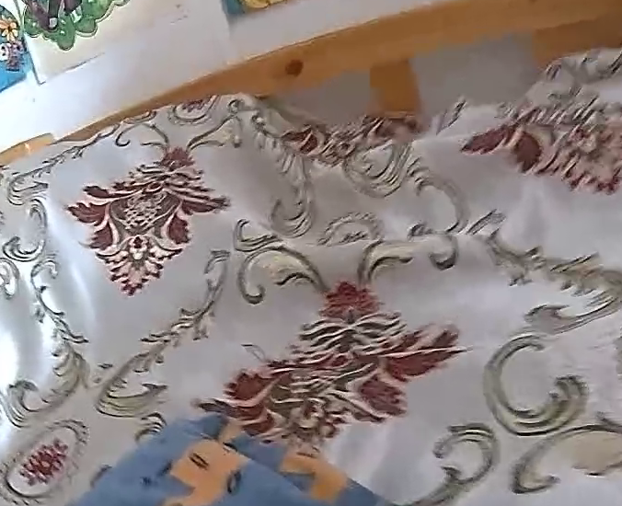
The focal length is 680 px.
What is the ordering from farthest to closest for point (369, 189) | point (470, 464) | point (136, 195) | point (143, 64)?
point (143, 64), point (136, 195), point (369, 189), point (470, 464)

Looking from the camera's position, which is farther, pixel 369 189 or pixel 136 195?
pixel 136 195

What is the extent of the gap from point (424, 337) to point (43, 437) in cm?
27.3

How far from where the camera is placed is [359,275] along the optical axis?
0.48 meters

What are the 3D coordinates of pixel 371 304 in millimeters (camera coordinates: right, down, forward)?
(42, 35, 476)

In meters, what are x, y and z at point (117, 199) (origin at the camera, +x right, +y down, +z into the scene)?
(-0.187, -0.056, 0.649)

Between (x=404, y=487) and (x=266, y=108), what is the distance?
59.5 centimetres

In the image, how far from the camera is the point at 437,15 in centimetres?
75.4

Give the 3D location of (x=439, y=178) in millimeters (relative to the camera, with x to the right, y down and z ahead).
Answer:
(97, -58, 524)

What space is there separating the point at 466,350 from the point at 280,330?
0.17m

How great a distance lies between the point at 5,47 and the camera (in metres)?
0.97

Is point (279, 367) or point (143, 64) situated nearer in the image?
point (279, 367)

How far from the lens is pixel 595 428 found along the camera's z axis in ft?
0.87

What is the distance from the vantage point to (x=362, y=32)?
0.78 meters

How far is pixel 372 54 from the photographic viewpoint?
789mm

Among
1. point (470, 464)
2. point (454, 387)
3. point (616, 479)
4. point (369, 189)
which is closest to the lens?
point (616, 479)

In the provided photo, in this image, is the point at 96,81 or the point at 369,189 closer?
the point at 369,189

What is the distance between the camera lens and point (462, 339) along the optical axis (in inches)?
15.09

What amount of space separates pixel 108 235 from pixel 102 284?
2.01 inches

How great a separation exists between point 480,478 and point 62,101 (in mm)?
899

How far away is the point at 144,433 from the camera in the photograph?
0.42m

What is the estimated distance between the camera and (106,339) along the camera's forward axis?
0.56 meters

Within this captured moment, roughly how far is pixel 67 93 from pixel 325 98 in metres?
0.41
